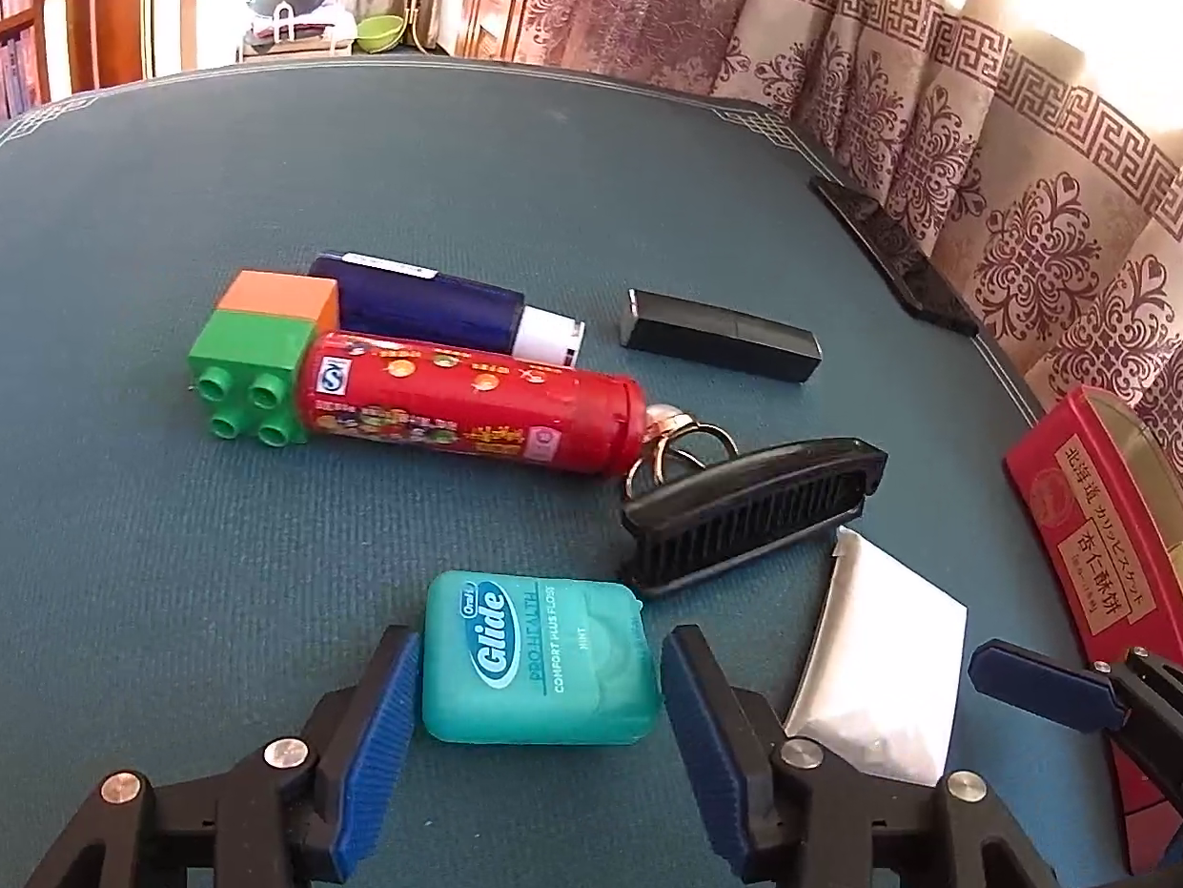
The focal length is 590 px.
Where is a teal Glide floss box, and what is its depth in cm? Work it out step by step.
Location: (538, 658)
Endpoints: (538, 745), (542, 578)
Size in the image = sqrt((542 - 538)**2 + (745 - 578)**2) = 167 px
Physical size ~ 3.6 cm
Depth = focal length * physical size / size in the image = 590 * 3.6 / 167 = 12.7 cm
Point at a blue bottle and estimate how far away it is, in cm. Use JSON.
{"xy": [423, 302], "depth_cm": 16.6}
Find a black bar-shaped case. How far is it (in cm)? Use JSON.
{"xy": [720, 339], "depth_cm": 20.5}
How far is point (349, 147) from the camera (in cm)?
26.9
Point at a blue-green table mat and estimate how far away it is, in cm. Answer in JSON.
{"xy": [71, 616], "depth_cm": 11.4}
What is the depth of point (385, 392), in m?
0.140
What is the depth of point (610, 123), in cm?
35.9
